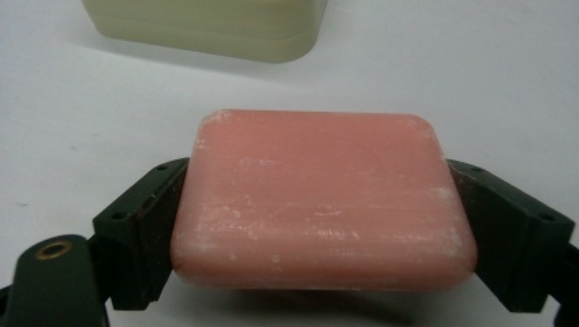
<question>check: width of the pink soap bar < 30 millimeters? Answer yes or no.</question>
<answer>No</answer>
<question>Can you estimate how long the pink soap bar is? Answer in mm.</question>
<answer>close to 69 millimeters</answer>
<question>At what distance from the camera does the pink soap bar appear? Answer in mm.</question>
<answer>Maybe 70 millimeters.</answer>
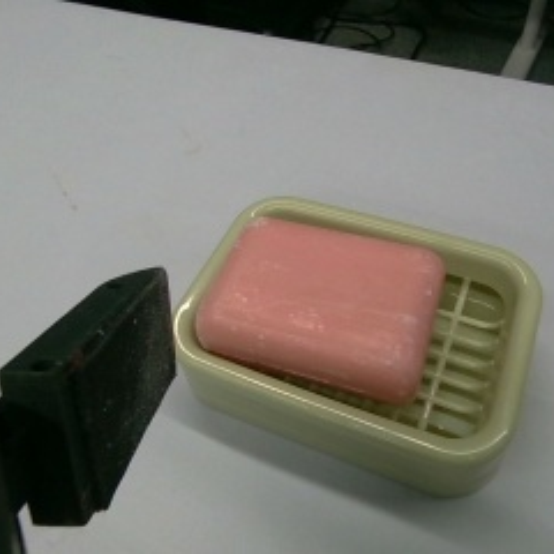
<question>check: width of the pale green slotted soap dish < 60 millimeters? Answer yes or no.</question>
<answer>No</answer>
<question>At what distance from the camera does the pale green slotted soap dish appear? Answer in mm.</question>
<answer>Maybe 148 millimeters.</answer>
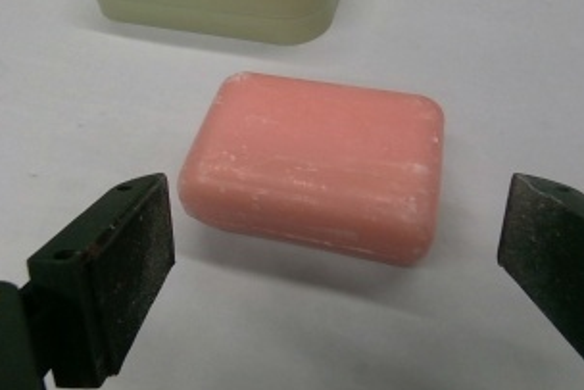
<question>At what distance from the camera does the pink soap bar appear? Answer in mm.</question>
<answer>Maybe 119 millimeters.</answer>
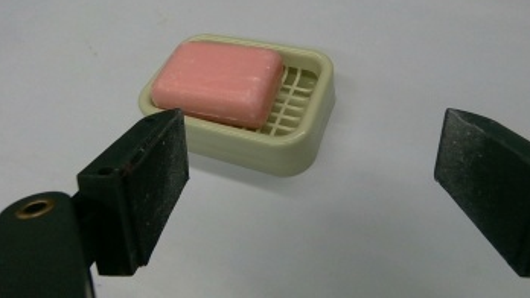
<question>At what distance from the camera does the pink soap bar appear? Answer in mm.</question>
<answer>Maybe 207 millimeters.</answer>
